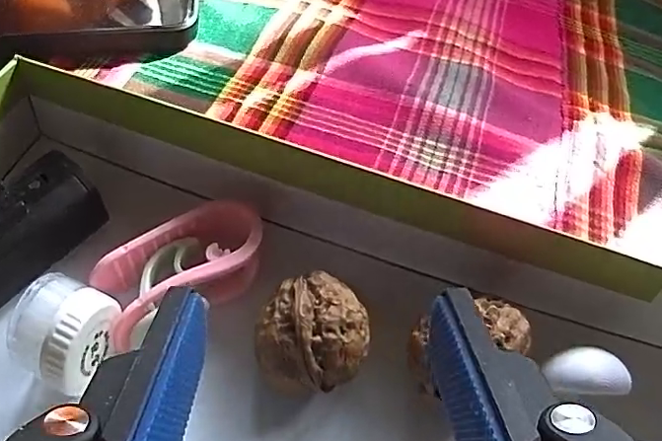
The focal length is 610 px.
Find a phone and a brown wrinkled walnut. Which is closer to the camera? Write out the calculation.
Phone: at (89, 3), depth ≈ 23.7 cm
Brown wrinkled walnut: at (314, 328), depth ≈ 13.4 cm
Depths: 13.4 < 23.7
Closer to the camera: brown wrinkled walnut
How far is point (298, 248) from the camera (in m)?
0.174
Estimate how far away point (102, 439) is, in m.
0.075
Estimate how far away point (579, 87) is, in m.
0.243
